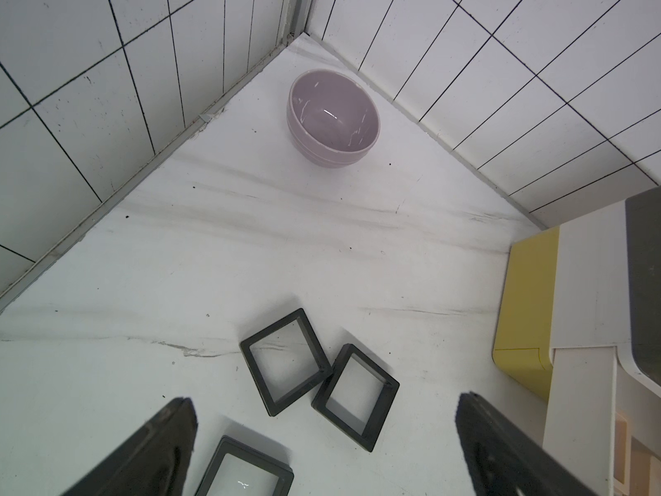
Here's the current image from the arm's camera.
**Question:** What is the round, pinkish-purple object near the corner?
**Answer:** A bowl

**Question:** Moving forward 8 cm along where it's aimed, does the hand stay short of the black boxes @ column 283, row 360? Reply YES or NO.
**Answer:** YES

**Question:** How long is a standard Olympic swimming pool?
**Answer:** 50 metres

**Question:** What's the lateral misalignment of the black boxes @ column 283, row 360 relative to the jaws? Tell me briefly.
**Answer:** 3.4 cm to the left to line up with the black boxes @ column 283, row 360.

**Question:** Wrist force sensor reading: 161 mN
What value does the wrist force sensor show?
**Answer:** 161 mN

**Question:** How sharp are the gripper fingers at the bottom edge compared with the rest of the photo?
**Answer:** The gripper fingers look blurry, while the rest of the photo is fairly sharp.

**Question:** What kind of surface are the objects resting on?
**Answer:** A white, marble-patterned countertop

